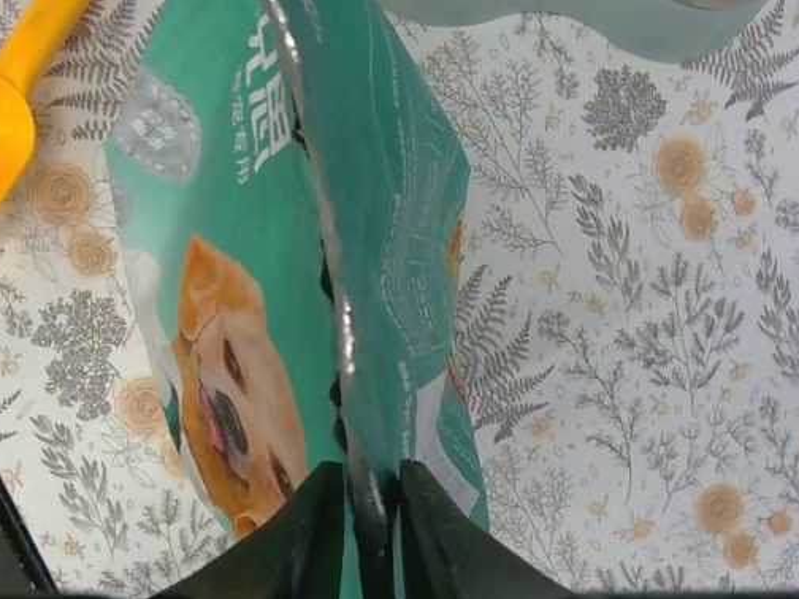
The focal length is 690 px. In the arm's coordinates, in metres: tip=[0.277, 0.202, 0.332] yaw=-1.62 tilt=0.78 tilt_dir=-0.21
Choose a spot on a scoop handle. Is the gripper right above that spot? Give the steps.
Scoop handle: pixel (34, 45)
Going straight down, the gripper lands at: (370, 470)
Offset right in the image ≈ -0.155 m
Offset up in the image ≈ 0.191 m
Image right, in the arm's axes = (cos(yaw), sin(yaw)) = (cos(-1.62), sin(-1.62)) = (-0.049, -0.999)
Image up, in the arm's axes = (-sin(yaw), cos(yaw)) = (0.999, -0.049)
Move = offset right * image right + offset up * image up = -0.155 * (-0.049, -0.999) + 0.191 * (0.999, -0.049) = (0.198, 0.145) m
Target = tip + move = (0.277, 0.202) + (0.198, 0.145) = (0.475, 0.347) m
Distance to move = sqrt(0.198^2 + 0.145^2) = 0.245 m
Lined up (within 0.02 m)? 0.245 >= 0.02, so no
